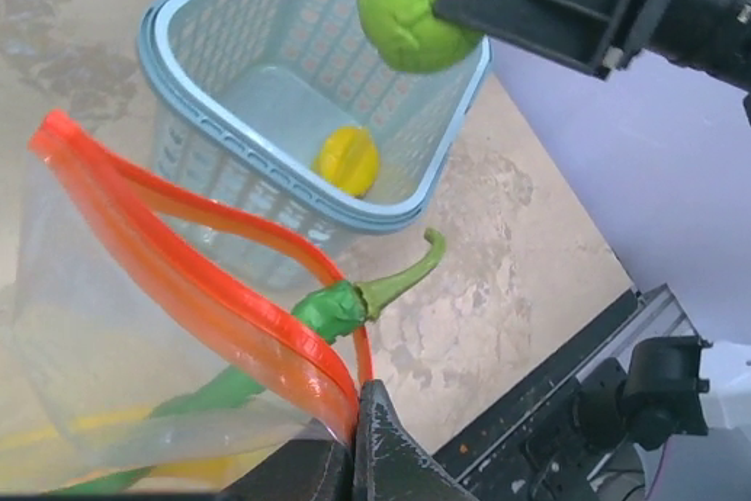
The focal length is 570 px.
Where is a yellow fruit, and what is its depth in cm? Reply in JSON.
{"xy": [346, 161], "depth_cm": 51.3}
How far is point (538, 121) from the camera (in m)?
0.827
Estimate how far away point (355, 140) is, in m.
0.526
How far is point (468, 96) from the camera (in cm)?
44.4
